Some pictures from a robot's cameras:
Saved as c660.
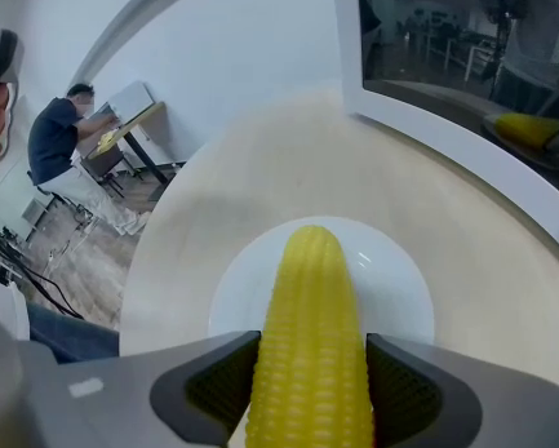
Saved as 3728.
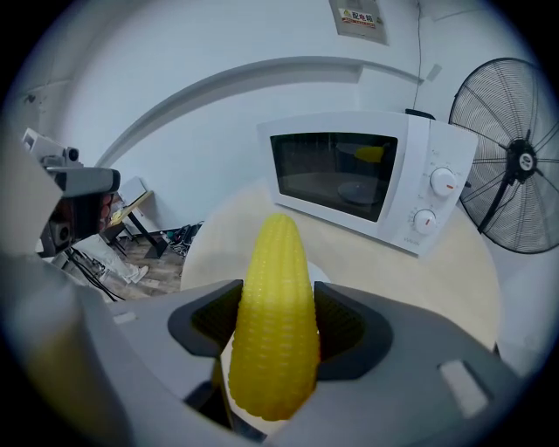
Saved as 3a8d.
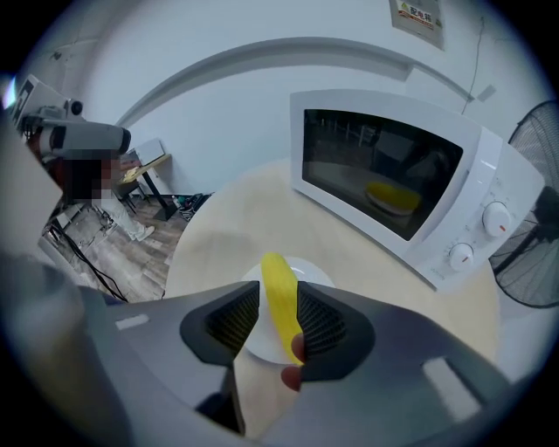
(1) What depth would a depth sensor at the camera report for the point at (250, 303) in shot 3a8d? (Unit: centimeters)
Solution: Maybe 8.5 cm.
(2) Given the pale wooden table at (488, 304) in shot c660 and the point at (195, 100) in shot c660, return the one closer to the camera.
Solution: The pale wooden table at (488, 304) in shot c660, by the look of it.
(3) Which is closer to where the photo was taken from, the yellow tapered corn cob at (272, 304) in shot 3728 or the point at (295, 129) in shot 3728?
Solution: That would be the yellow tapered corn cob at (272, 304) in shot 3728.
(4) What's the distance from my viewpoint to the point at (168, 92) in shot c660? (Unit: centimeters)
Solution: The camera is 137.3 cm from the point at (168, 92) in shot c660.
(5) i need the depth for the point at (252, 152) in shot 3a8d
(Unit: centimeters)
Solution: 115.8 cm from the camera.
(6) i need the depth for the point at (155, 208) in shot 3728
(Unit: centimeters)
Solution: I'd estimate 146.3 cm.
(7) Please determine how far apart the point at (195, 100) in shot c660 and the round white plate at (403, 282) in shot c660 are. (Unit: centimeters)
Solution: Roughly 175.4 cm in a straight line.
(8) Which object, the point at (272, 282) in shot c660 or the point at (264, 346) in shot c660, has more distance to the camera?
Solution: The point at (272, 282) in shot c660 lies farther out.
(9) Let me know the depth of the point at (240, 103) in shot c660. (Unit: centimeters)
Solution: 126.6 cm.
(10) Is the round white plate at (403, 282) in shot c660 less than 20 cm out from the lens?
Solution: yes
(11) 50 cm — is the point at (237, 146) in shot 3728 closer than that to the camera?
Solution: no
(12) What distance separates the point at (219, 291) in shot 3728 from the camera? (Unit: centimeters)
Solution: Roughly 6.6 cm.
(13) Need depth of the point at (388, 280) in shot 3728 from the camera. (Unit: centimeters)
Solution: 19.3 cm or so.
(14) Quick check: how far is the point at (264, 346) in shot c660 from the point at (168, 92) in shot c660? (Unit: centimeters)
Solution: The distance is about 193.6 cm.
